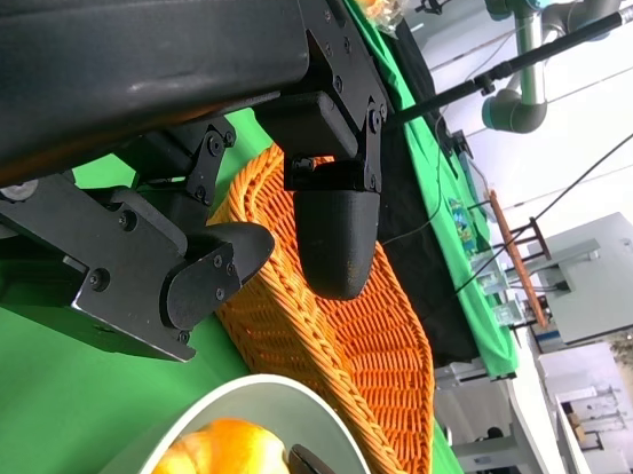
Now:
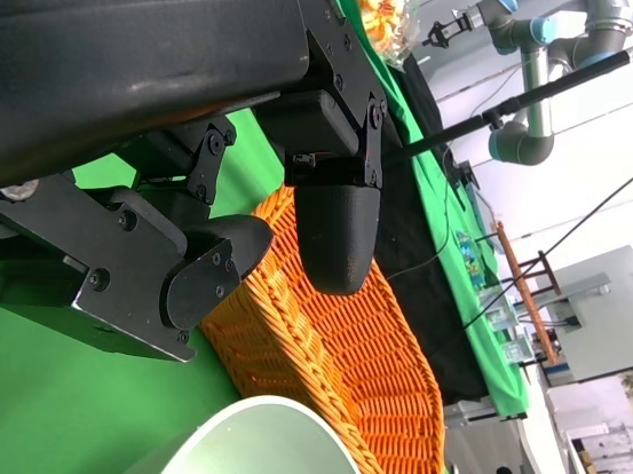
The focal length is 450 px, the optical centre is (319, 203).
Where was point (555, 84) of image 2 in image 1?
[548, 46]
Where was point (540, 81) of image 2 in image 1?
[534, 45]
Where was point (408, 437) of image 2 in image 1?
[399, 389]
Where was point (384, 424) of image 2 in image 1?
[376, 378]
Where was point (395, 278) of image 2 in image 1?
[389, 244]
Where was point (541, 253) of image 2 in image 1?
[532, 219]
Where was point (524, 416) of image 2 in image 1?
[514, 375]
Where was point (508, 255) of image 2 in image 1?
[500, 223]
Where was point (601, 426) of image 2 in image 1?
[589, 389]
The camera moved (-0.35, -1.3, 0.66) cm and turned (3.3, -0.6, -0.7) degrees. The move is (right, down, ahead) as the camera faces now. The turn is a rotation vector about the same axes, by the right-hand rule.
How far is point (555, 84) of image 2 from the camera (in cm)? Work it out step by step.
Match in image 1: (548, 46)
Lens distortion: small
Without the rotation = (548, 46) rotated by (-3.3, 0.6, 0.7) degrees = (552, 77)
Parallax in y = 77 − 84 = -7 px, too small to triangulate
Estimated depth ≈ 74.8 cm
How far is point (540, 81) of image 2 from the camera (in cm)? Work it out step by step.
Match in image 1: (534, 45)
Lens distortion: small
Without the rotation = (534, 45) rotated by (-3.3, 0.6, 0.7) degrees = (538, 75)
Parallax in y = 75 − 81 = -6 px, too small to triangulate
Estimated depth ≈ 120.5 cm
